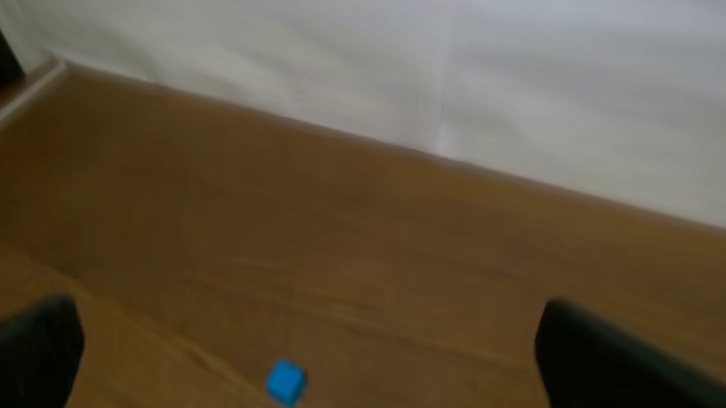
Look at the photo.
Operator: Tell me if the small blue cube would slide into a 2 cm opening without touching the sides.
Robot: nope
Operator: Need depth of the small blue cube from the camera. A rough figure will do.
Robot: 44 cm, roughly.
